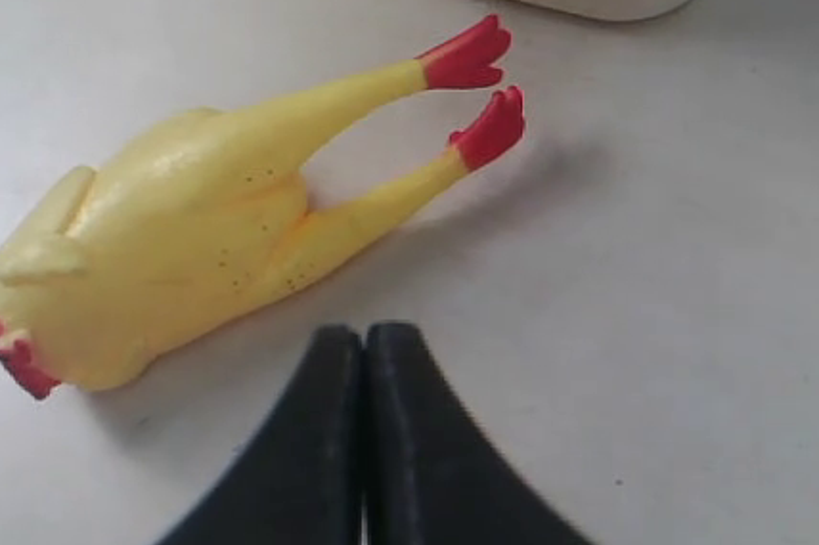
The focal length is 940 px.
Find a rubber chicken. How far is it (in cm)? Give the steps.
Position in the image: (148, 249)
Opposite edges: (208, 110), (302, 287)
Size in the image = sqrt((302 - 208)^2 + (287 - 110)^2) = 200 px
Actual size: about 8.0 cm
Distance = focal length * actual size / size in the image = 940 * 8.0 / 200 = 37.6 cm
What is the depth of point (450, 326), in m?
0.371
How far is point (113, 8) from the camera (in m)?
0.494
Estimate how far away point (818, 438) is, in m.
0.331
